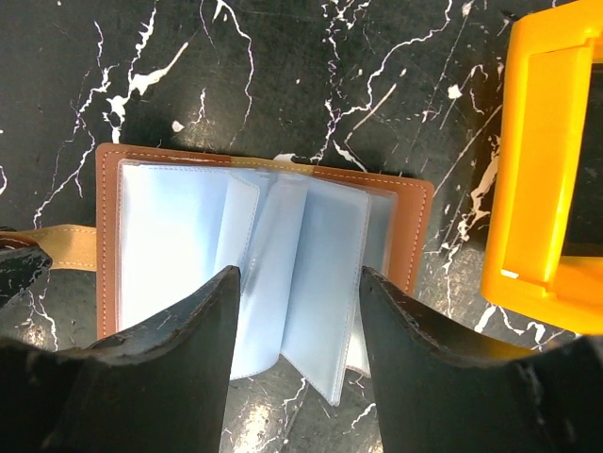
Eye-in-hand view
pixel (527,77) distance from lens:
142 mm
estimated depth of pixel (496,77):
174 mm
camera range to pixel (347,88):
177 mm
